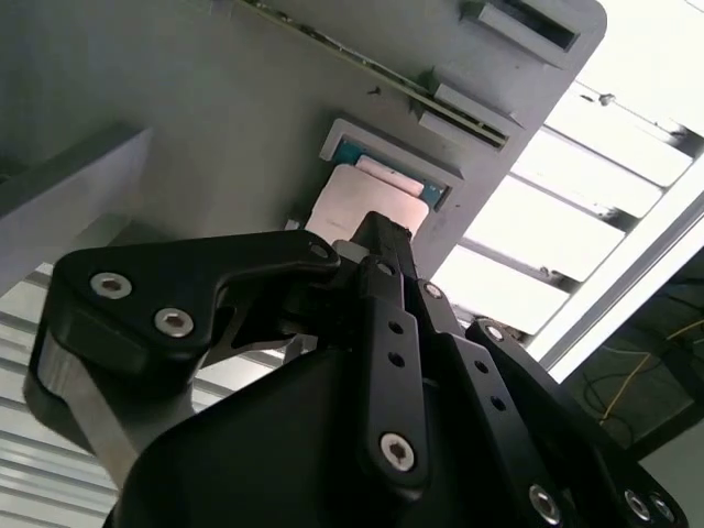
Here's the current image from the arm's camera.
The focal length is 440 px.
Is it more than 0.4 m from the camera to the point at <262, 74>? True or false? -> False.
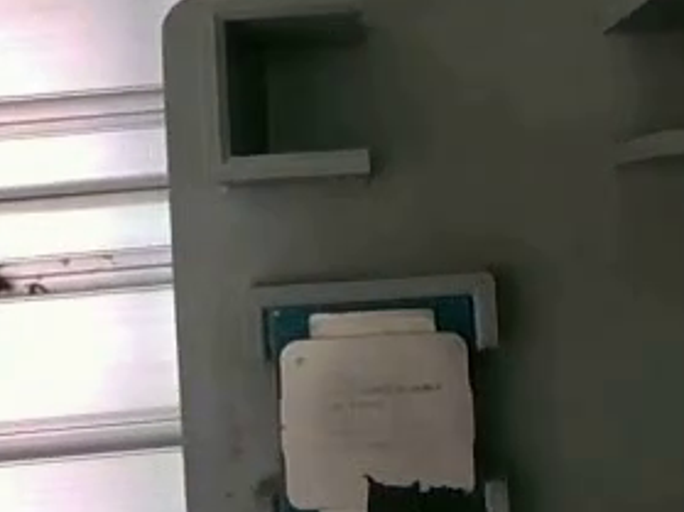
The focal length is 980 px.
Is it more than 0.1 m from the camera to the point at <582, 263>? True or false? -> True.
